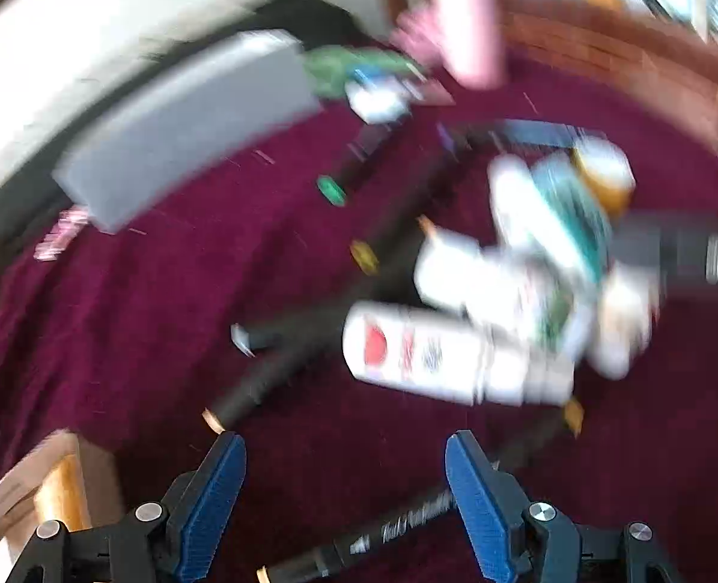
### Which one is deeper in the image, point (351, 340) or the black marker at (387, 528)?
point (351, 340)

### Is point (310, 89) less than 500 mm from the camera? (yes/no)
Yes.

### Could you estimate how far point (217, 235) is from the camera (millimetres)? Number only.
281

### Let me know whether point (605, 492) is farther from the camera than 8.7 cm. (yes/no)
Yes.

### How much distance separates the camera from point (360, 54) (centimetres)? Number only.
45.8

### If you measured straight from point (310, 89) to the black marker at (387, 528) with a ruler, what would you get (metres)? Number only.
0.416

